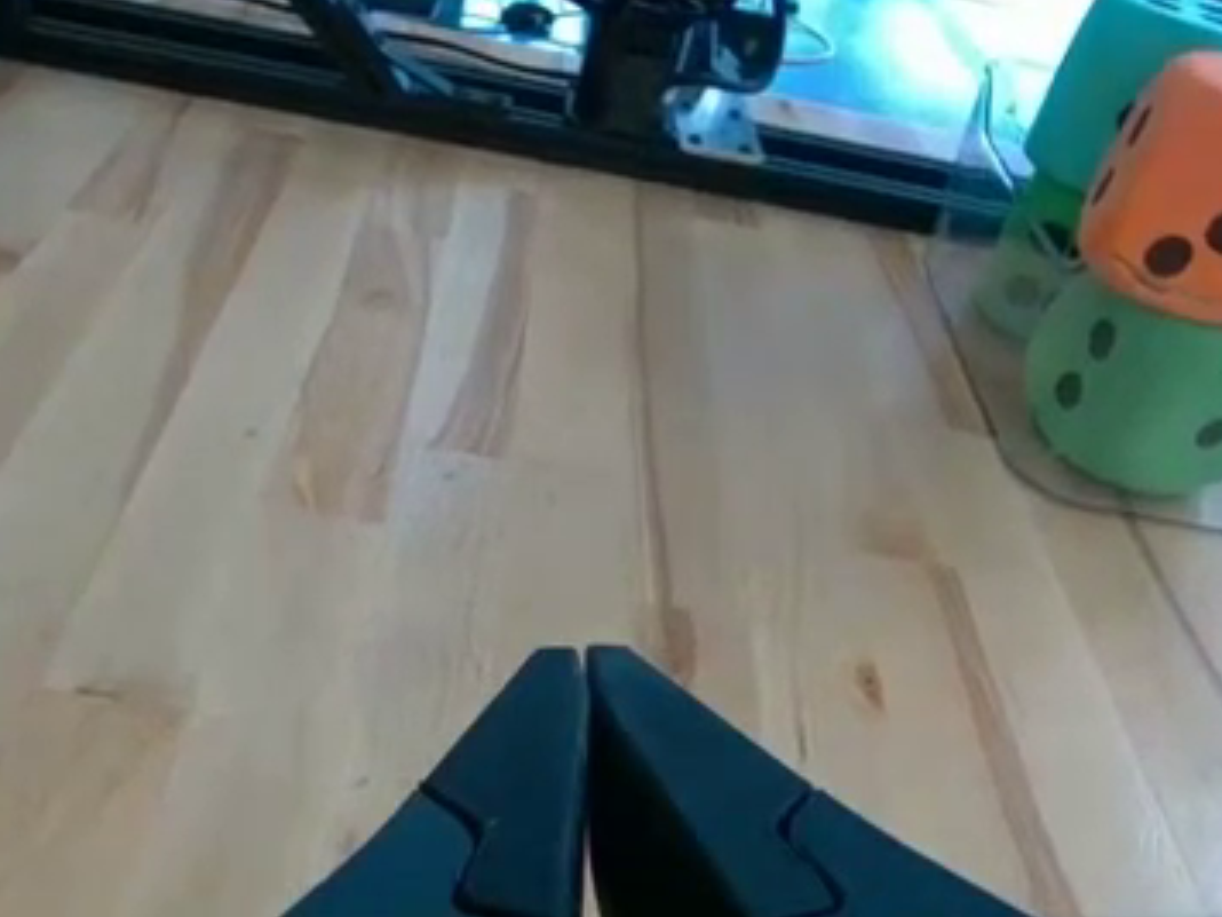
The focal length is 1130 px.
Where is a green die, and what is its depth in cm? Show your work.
Position in the image: (1165, 393)
Endpoints: (1132, 489), (1183, 321)
Span in pixels = √((1183 - 1132)² + (489 - 321)²) = 176 px
Real span ≈ 7.6 cm
Distance = focal length · real span / span in pixels = 1130 · 7.6 / 176 = 48.8 cm
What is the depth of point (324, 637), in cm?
35.3
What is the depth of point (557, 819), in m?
0.07
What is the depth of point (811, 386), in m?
0.52
